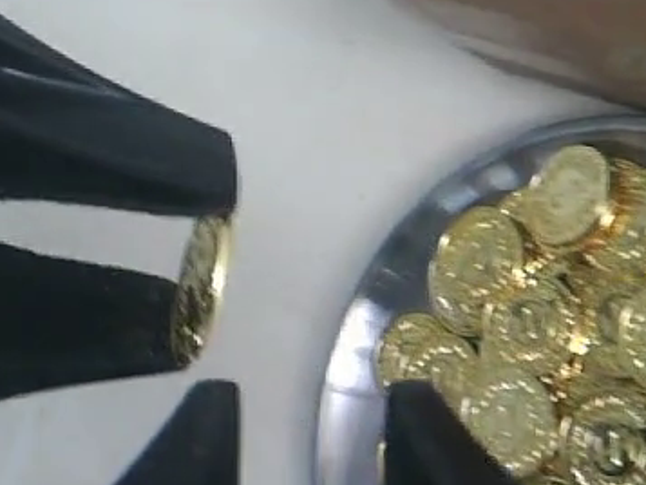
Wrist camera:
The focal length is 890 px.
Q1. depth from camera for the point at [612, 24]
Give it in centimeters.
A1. It's roughly 22.0 centimeters from the lens.

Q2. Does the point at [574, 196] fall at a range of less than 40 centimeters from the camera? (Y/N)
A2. Y.

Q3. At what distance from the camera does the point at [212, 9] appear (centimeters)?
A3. I'd estimate 52.7 centimeters.

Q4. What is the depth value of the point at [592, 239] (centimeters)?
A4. Close to 28.3 centimeters.

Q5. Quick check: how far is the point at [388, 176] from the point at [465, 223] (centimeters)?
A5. ~6.7 centimeters

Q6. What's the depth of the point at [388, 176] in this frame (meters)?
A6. Roughly 0.385 meters.

